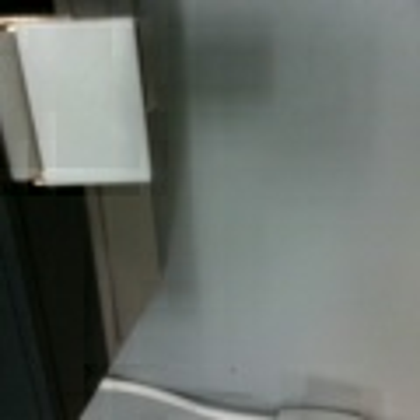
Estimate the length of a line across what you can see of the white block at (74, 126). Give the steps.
Actual span: about 4.4 cm
Endpoints: (70, 24), (77, 185)
Span in pixels = sqrt((77 - 70)^2 + (185 - 24)^2) = 161 px
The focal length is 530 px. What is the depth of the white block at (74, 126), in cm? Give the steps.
Depth = focal length * actual span / span in pixels = 530 * 4.4 / 161 = 14.5 cm
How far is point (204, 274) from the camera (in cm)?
29.3
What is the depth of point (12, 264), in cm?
17.2
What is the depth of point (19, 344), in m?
0.186
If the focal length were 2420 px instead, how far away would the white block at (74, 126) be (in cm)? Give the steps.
Depth = focal length * actual span / span in pixels = 2420 * 4.4 / 161 = 66.1 cm
